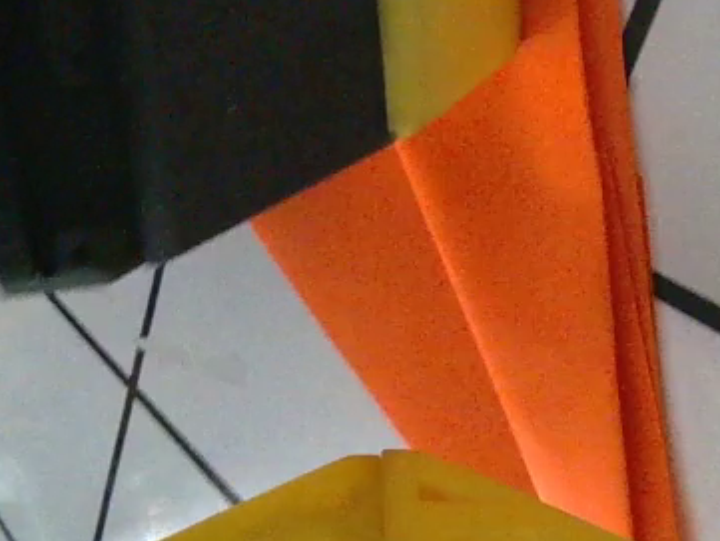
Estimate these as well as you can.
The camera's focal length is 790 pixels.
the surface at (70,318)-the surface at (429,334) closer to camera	The surface at (429,334)
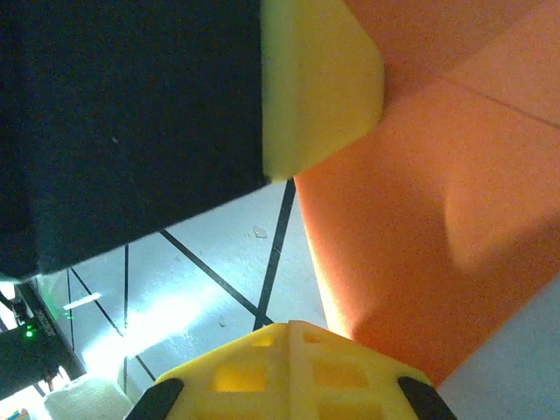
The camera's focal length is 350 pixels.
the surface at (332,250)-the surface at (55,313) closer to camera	The surface at (332,250)
